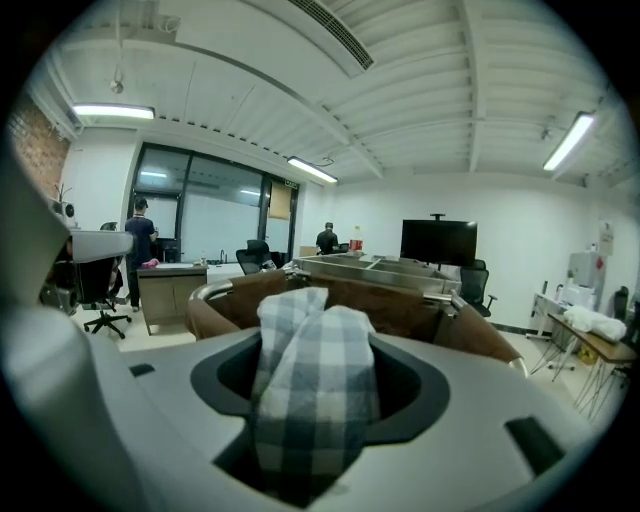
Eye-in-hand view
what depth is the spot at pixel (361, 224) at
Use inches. roughly 132 inches
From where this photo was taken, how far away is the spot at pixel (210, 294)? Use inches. roughly 9 inches
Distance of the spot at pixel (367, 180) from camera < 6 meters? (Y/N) Y
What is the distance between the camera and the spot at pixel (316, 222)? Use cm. roughly 382 centimeters
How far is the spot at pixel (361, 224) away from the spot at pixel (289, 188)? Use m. roughly 1.96 meters
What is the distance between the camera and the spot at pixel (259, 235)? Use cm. roughly 323 centimeters
